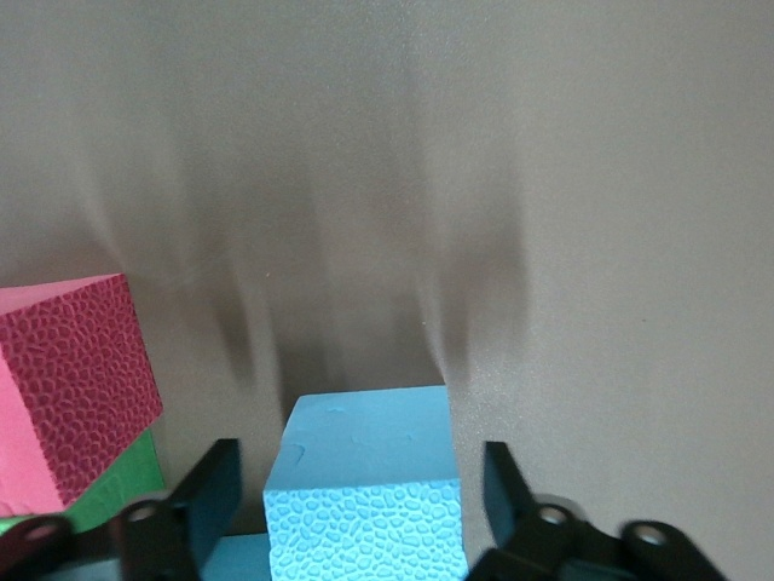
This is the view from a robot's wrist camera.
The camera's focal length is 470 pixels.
**How far must the fingertips go to be at the blue block at pixel column 369, row 485?
A: 0.09 meters
B: 0.04 meters
C: 0.06 meters**
B

**How distant is the red block at pixel column 73, row 387 from the gripper fingertips?
A: 0.21 meters
B: 0.10 meters
C: 0.05 meters
D: 0.02 meters**
B

